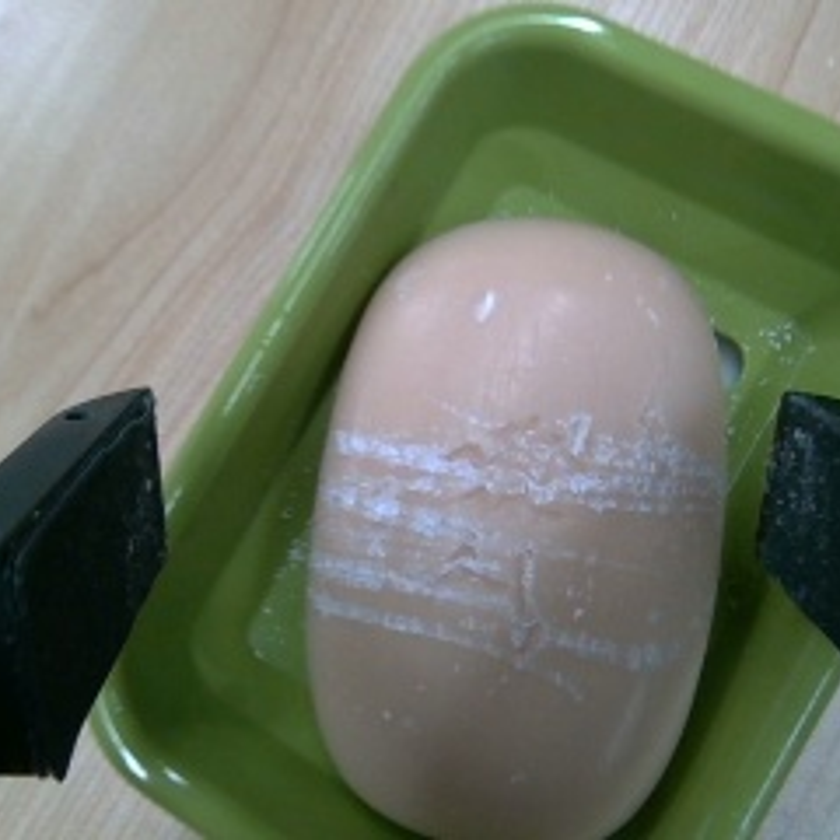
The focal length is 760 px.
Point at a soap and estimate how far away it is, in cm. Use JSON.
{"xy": [523, 505], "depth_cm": 8.8}
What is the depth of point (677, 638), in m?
0.098
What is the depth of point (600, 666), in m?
0.090
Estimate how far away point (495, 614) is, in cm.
8.8
